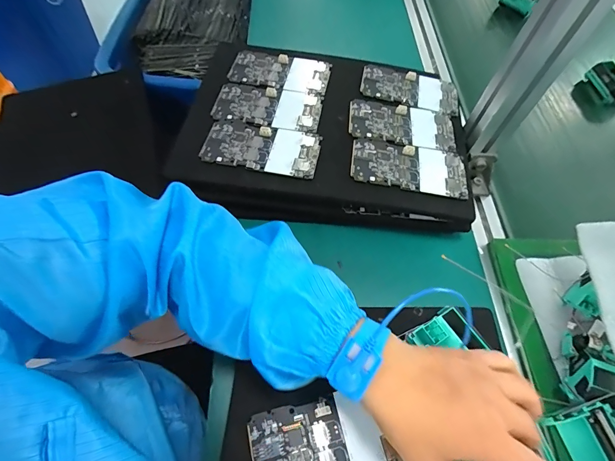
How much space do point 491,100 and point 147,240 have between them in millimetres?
384

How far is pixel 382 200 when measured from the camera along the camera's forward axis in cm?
37.8

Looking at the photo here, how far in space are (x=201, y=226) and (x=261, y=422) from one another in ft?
0.572

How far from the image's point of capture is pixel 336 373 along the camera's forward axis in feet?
0.726

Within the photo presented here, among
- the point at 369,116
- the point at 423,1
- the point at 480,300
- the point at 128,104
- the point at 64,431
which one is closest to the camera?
the point at 64,431

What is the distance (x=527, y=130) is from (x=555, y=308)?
35.0 cm

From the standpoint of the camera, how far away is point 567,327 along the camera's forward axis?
0.343 meters

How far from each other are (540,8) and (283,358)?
1.228 feet

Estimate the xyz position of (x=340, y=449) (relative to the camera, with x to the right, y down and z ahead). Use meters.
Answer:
(0.027, 0.182, 0.283)

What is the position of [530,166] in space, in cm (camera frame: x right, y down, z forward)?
(39.6, -11.4, 60.6)

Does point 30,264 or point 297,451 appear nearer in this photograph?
point 30,264

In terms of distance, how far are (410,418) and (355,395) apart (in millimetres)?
41

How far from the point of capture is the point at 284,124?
0.416 meters

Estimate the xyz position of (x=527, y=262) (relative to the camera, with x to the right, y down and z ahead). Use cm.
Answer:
(24.5, 3.6, 38.0)

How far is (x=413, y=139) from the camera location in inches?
16.37

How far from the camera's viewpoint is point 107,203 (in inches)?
10.19

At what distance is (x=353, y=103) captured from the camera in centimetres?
43.8

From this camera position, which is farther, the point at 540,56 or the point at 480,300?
the point at 480,300

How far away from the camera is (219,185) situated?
0.377m

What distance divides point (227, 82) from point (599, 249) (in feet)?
1.475

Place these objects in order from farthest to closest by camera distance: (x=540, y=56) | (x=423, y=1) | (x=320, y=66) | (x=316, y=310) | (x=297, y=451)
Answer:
(x=423, y=1)
(x=320, y=66)
(x=540, y=56)
(x=297, y=451)
(x=316, y=310)

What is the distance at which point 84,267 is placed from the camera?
224mm

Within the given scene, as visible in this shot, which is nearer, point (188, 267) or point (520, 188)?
point (188, 267)
